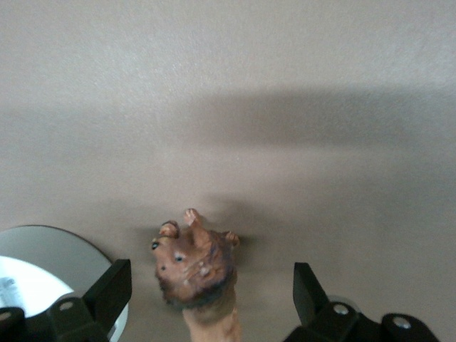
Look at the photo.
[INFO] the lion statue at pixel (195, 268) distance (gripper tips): 0.06m
